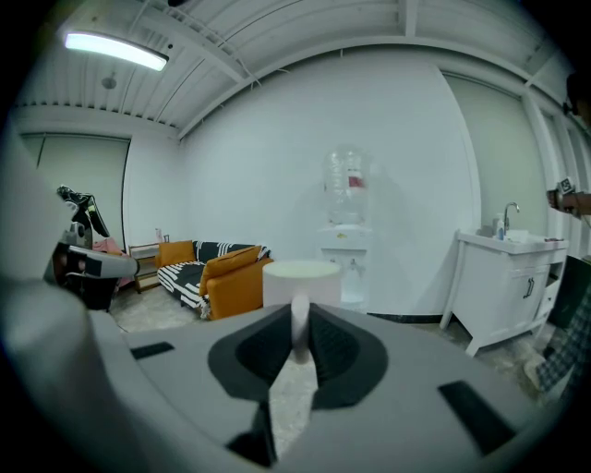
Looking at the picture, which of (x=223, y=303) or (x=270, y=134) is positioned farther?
(x=270, y=134)

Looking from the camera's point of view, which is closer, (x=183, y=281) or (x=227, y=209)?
(x=183, y=281)

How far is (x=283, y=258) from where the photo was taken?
1.345m

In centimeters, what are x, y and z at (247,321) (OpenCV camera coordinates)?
(-3.1, 5.3, 7.6)

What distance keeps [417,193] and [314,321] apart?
1134 millimetres

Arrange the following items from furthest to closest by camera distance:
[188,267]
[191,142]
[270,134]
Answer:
[191,142]
[188,267]
[270,134]

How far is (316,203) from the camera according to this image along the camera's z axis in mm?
1127

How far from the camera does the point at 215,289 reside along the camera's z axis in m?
0.805

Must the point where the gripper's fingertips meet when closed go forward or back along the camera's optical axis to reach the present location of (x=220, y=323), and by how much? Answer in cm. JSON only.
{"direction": "back", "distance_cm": 3.9}

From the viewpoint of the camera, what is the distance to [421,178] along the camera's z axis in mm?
750

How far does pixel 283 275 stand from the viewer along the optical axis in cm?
11.8

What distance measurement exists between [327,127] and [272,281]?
133.8 cm

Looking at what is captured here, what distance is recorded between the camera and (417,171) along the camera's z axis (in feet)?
2.473

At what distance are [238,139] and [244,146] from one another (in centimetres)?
19.1

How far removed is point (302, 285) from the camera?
11.5 centimetres

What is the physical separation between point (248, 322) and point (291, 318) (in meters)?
0.037

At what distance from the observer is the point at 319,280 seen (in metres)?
0.117

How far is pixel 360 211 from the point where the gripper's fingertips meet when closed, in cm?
75.2

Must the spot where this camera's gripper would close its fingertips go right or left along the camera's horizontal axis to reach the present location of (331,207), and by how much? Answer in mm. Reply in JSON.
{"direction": "right", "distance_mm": 205}

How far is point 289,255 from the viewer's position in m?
1.307

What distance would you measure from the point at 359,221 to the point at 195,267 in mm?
1975

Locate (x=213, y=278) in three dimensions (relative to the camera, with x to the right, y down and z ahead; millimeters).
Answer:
(-563, 287, 836)

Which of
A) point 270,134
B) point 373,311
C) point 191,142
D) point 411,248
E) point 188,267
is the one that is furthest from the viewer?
point 191,142

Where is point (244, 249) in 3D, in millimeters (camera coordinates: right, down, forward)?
(-447, 117, 1124)

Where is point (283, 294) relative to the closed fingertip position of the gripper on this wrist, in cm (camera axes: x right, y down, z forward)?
(-0.5, -0.2, 0.9)

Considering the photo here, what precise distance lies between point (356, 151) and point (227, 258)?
3.535 ft
